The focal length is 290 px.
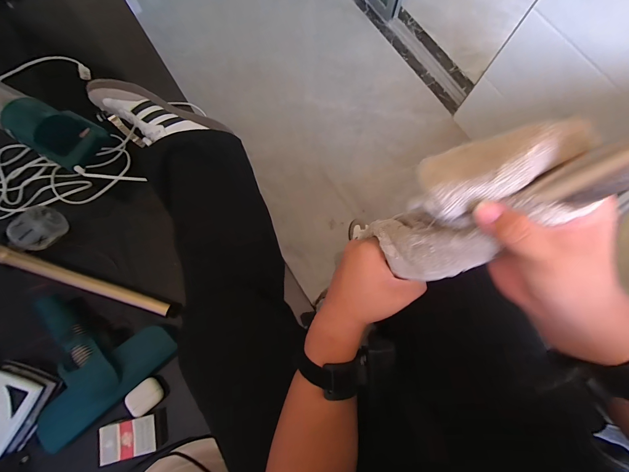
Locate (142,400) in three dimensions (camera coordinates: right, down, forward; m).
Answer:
(-0.290, 0.278, 0.482)

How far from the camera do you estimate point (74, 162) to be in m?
0.550

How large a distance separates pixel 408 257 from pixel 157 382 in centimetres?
49.2

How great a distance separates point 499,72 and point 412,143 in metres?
0.469

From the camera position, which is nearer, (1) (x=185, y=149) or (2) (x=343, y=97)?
(1) (x=185, y=149)

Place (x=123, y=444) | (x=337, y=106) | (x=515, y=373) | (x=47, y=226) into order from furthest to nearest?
1. (x=337, y=106)
2. (x=47, y=226)
3. (x=123, y=444)
4. (x=515, y=373)

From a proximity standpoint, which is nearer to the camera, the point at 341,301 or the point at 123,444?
the point at 341,301

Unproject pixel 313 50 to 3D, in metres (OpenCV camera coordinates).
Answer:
(-0.003, -1.091, 1.686)

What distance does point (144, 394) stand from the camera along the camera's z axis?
0.486 m

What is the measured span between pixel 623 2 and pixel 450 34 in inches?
41.52

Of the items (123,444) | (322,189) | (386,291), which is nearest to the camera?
(386,291)

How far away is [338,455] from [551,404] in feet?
0.810

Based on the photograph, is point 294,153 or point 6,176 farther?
point 294,153

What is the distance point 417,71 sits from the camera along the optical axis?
165.2 centimetres

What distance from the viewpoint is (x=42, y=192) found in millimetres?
601

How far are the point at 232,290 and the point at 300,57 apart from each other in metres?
1.607

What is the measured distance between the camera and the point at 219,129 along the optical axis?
60.3 centimetres

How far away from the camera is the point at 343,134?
5.169ft

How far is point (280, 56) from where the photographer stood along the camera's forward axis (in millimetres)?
1631

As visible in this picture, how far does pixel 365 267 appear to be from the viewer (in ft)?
0.982

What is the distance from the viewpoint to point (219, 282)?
51.8 cm

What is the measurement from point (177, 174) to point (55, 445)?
49.1 cm

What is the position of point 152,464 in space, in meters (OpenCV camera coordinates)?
(-0.262, 0.369, 0.462)
